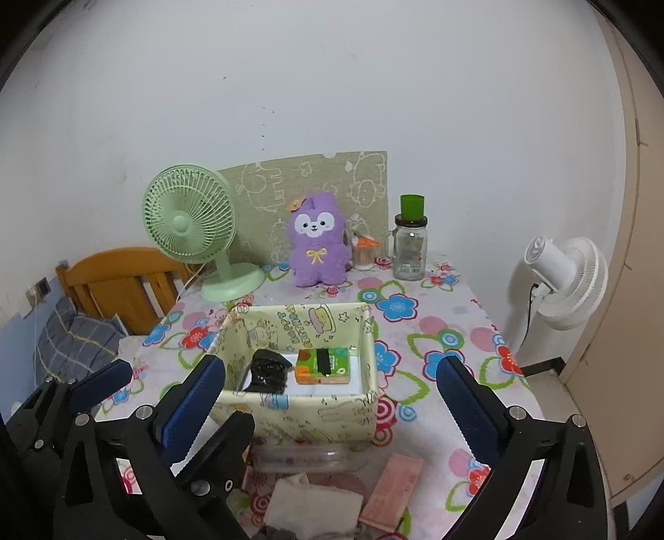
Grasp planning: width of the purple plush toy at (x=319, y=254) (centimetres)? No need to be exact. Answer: The purple plush toy at (x=319, y=254): about 12 centimetres.
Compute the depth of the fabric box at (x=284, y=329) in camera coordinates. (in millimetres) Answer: Maybe 357 millimetres.
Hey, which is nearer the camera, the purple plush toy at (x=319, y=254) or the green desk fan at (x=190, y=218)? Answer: The closer one is the green desk fan.
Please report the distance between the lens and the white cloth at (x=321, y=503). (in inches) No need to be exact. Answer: Looks like 7 inches.
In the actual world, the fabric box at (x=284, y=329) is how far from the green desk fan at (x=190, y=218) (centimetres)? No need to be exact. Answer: Just about 28 centimetres.
